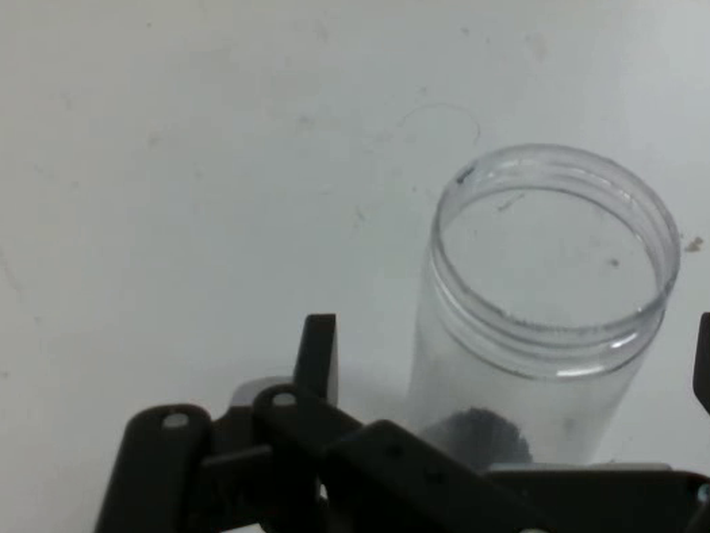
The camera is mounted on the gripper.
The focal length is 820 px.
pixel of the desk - [154, 125]
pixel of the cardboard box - not in frame
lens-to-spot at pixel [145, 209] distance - 440 millimetres
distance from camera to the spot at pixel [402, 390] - 373 millimetres
